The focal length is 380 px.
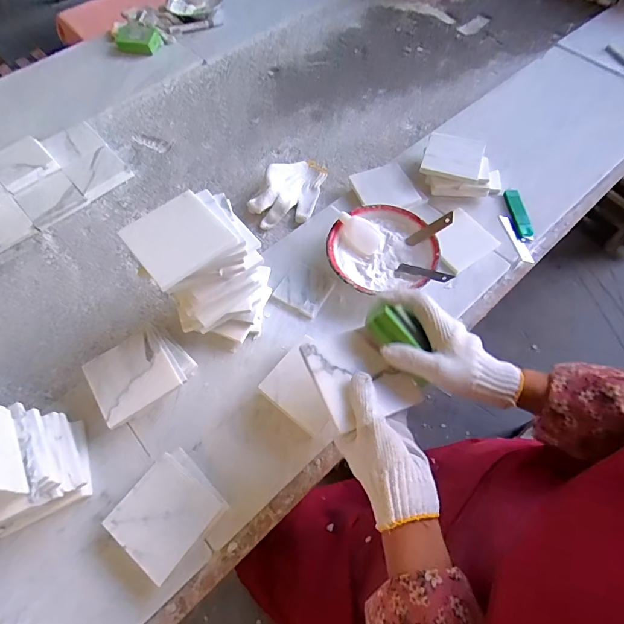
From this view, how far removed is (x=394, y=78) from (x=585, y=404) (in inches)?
34.29

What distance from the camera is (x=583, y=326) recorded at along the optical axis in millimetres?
1570

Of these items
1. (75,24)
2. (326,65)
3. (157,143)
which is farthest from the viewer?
(75,24)

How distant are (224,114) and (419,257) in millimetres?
595

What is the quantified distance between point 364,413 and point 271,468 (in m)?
0.216

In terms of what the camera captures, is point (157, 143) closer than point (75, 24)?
Yes

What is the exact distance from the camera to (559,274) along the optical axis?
5.307ft

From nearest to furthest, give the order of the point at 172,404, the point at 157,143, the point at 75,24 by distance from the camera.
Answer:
the point at 172,404 < the point at 157,143 < the point at 75,24

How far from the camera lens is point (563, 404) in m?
0.363

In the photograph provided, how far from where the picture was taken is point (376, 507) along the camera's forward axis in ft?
1.071

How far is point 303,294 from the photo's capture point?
0.609 m

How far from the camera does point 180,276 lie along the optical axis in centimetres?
42.5

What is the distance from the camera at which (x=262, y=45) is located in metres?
1.036

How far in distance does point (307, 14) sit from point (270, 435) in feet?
3.808

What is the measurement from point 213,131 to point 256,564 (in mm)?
837

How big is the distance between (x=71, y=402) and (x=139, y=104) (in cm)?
72.7

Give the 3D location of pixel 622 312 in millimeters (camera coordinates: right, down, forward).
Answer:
(1266, 4, 1558)

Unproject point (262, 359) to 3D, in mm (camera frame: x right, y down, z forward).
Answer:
(-75, 72, 574)

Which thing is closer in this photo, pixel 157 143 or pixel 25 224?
pixel 25 224

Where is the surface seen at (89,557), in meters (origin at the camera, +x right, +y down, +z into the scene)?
(-0.266, 0.294, 0.457)

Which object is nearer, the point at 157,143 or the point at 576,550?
the point at 576,550

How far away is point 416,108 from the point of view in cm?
85.7

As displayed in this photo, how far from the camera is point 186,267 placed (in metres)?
0.429
